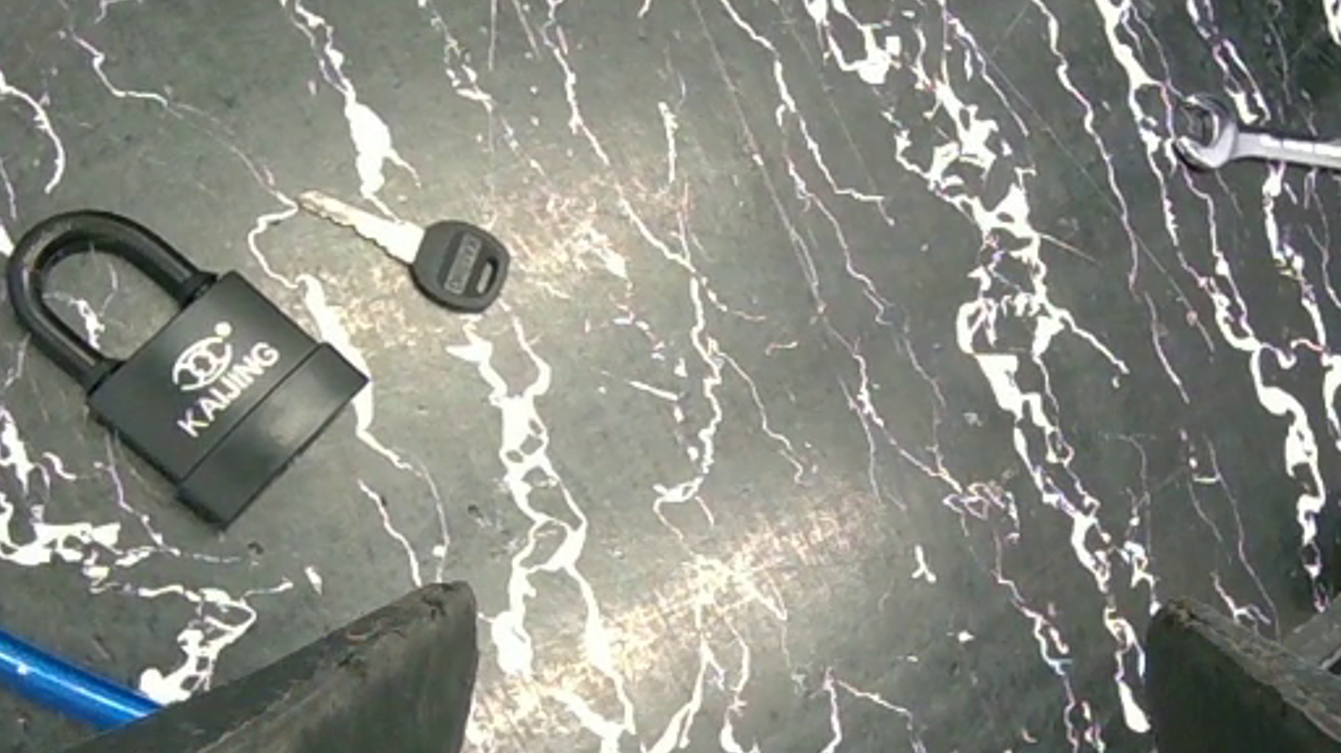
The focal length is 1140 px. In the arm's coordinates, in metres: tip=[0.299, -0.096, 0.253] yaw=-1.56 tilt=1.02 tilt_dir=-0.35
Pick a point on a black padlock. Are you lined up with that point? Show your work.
Black padlock: at (226, 396)
Going straight down, the gripper lands at: (441, 564)
Error right in the picture ≈ -0.062 m
Error up in the picture ≈ 0.047 m
Picture right, in the arm's axes = (cos(yaw), sin(yaw)) = (cos(-1.56), sin(-1.56)) = (0.011, -1.000)
Picture up, in the arm's axes = (-sin(yaw), cos(yaw)) = (1.000, 0.011)
Move = error right × picture right + error up × picture up = -0.062 × (0.011, -1.000) + 0.047 × (1.000, 0.011) = (0.046, 0.063) m
Target = tip + move = (0.299, -0.096) + (0.046, 0.063) = (0.345, -0.033) m
Distance to move = √(0.046² + 0.063²) = 0.078 m
Lined up (within 0.02 m)? 0.078 ≥ 0.02, so no
